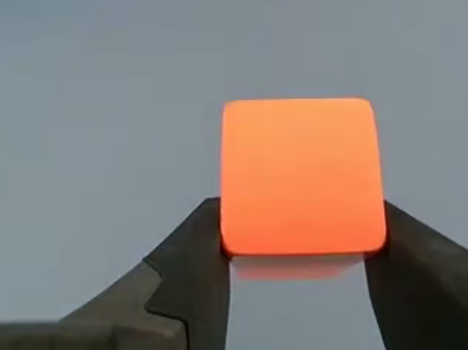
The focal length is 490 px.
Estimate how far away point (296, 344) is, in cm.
25.9
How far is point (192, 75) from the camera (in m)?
0.28
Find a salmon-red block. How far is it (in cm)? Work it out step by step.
Pixel: (304, 177)
Edges: (220, 190), (381, 186)
Apparent size = √((381 − 220)² + (190 − 186)²) = 161 px
True size ≈ 3.0 cm
Distance = focal length × true size / apparent size = 490 × 3.0 / 161 = 9.1 cm
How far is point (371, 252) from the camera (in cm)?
8.6
